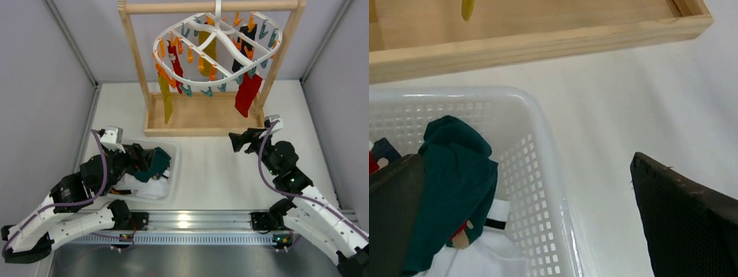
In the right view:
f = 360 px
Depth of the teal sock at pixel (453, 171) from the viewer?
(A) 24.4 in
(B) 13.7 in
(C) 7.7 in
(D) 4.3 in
B
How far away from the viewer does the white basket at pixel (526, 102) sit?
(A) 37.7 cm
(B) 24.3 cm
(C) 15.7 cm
A
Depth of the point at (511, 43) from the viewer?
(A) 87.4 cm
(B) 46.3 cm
B
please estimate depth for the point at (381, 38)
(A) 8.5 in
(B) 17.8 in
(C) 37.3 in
B
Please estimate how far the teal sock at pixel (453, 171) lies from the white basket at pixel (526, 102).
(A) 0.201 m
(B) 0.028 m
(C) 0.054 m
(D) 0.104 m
D
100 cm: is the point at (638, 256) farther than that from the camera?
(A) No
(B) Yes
A
